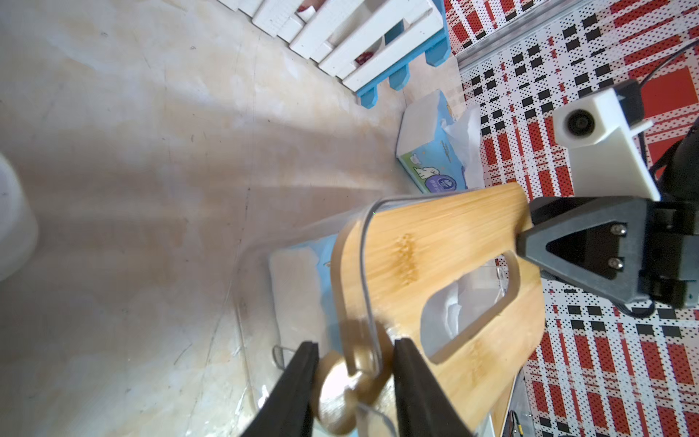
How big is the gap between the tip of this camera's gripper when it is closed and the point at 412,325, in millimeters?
26

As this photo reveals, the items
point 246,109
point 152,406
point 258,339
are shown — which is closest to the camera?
point 152,406

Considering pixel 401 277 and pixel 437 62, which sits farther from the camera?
pixel 437 62

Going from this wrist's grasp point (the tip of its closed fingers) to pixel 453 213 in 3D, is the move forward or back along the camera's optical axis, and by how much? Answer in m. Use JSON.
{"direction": "forward", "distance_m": 0.035}

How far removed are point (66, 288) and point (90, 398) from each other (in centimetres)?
4.3

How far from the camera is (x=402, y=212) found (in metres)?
0.107

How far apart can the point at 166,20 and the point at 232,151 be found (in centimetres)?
7.7

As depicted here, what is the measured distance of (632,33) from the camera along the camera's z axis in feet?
1.637

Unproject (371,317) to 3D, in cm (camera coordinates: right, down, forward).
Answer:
(0.6, 3.4, 8.8)

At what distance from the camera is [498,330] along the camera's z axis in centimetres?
15.2

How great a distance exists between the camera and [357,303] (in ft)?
0.286

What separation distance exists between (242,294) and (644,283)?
263 mm

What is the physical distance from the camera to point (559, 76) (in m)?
0.575

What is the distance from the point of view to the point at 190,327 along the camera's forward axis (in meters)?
0.129

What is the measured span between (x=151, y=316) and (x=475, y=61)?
2.772 ft

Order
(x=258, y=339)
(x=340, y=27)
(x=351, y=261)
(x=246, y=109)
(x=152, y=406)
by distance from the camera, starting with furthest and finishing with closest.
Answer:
(x=340, y=27) → (x=246, y=109) → (x=258, y=339) → (x=152, y=406) → (x=351, y=261)

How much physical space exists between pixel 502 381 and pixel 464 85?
2.473 ft

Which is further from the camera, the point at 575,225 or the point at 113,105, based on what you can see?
the point at 575,225

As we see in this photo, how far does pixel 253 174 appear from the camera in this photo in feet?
0.556

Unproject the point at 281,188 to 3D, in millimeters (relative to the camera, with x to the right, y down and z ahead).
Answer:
(-54, -19, 184)

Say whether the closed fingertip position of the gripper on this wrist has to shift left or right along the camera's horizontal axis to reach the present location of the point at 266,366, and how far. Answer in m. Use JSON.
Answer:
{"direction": "left", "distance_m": 0.055}

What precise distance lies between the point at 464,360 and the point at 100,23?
24.4 centimetres

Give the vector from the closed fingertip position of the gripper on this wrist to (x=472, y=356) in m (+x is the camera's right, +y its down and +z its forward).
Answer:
(0.063, 0.020, 0.036)

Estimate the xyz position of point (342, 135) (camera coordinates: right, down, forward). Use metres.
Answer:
(-0.011, -0.076, 0.248)

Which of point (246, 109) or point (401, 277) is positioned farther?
point (246, 109)

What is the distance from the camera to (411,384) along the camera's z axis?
0.070m

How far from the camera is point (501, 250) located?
0.520ft
